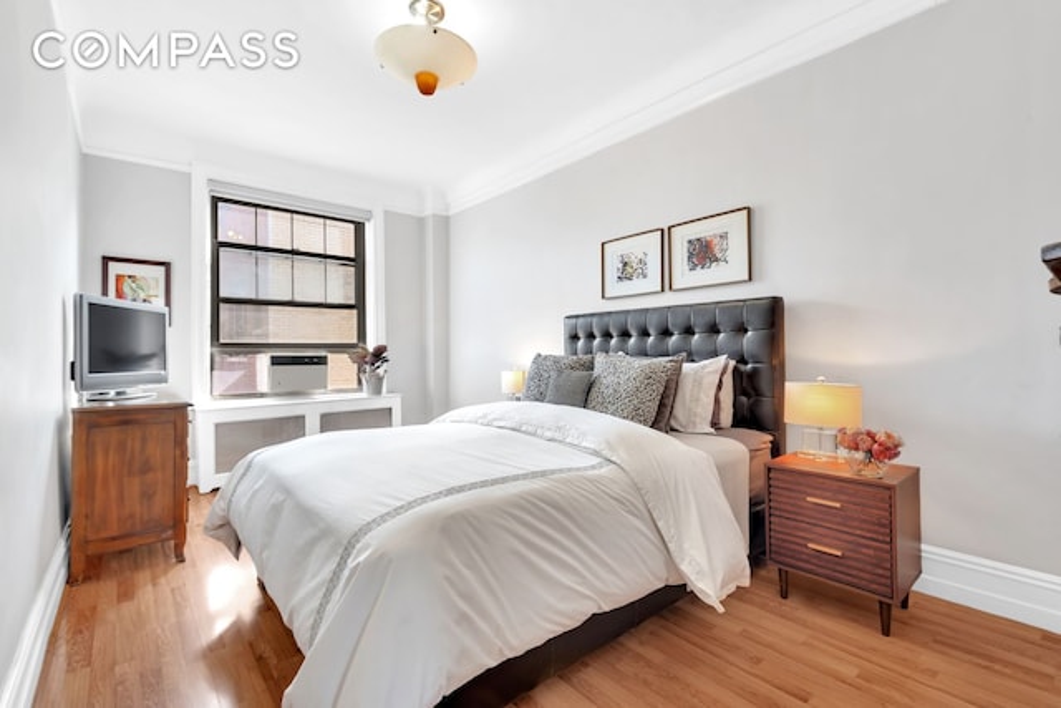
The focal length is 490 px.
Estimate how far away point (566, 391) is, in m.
2.71
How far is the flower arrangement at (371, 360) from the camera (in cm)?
470.3
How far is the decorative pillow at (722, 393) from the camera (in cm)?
257.0
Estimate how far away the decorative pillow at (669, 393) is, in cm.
244.9
